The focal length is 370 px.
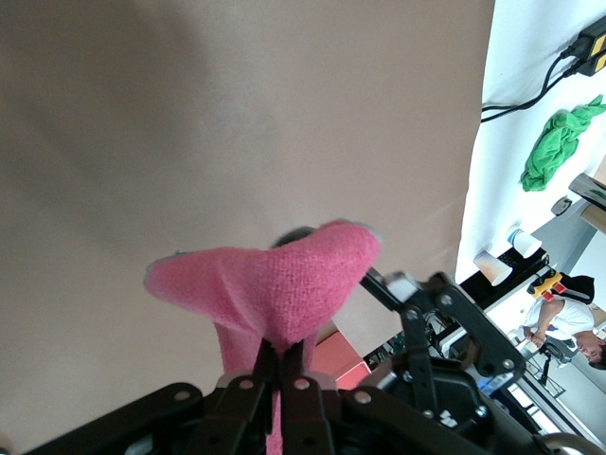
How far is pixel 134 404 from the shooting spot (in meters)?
0.106

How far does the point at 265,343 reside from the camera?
15.0cm

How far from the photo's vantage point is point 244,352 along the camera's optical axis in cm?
16.7

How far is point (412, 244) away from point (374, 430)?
2.493ft

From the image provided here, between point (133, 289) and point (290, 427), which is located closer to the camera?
point (290, 427)

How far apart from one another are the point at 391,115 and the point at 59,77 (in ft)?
1.305

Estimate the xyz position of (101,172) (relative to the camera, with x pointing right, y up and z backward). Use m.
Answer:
(-0.204, 0.059, -0.365)

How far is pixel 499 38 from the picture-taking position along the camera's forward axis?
0.537 m

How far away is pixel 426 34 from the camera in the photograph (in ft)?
1.514

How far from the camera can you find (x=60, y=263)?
40.4 centimetres

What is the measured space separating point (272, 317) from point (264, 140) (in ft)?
1.088

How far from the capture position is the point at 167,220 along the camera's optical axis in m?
0.442

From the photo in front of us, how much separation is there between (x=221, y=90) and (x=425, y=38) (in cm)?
27.6

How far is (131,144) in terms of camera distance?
1.188 feet

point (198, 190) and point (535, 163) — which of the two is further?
point (535, 163)

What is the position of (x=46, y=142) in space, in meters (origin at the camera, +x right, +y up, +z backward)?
(-0.230, 0.079, -0.322)

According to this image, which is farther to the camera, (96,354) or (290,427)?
(96,354)

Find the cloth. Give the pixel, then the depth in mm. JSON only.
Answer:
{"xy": [275, 283], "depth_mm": 142}
